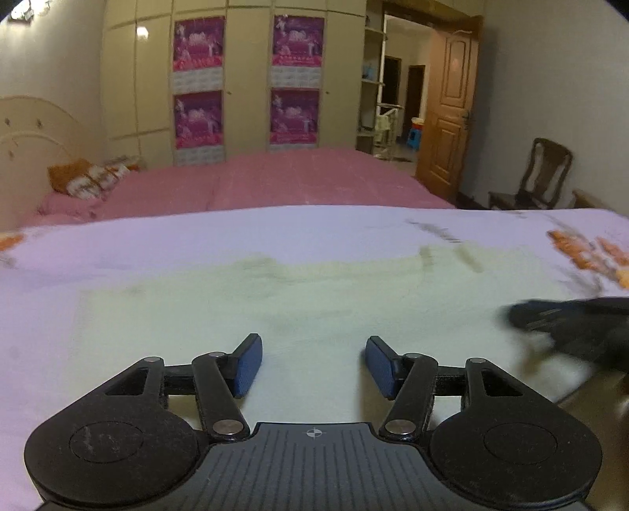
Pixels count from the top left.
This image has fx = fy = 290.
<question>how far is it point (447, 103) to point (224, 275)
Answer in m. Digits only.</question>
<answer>3.25</answer>
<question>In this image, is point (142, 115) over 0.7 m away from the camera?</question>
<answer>yes</answer>
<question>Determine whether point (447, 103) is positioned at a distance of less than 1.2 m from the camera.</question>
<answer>no</answer>
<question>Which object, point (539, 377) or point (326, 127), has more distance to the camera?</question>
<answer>point (326, 127)</answer>
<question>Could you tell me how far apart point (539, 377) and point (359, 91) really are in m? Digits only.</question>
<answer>2.57</answer>
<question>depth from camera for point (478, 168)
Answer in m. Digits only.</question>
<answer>2.55</answer>
